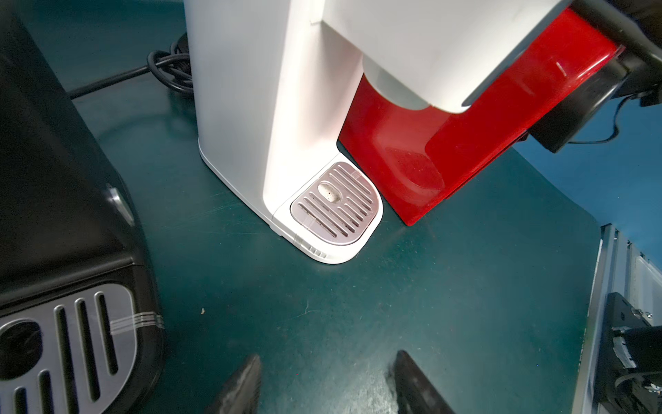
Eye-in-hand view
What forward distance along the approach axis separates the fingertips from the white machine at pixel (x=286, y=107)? 9.1 cm from the fingertips.
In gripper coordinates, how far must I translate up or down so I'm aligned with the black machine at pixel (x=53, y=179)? You'd move 5.3 cm up.
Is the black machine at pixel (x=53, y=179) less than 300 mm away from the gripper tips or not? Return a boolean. True
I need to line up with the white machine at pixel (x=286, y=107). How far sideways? 2.5 cm left, more or less.
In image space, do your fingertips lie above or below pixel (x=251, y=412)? In the photo, the fingertips are above pixel (x=251, y=412).
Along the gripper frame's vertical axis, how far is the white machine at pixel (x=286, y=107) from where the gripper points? It's 7.8 cm up in the gripper's frame.
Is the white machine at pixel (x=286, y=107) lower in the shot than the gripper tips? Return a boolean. False.
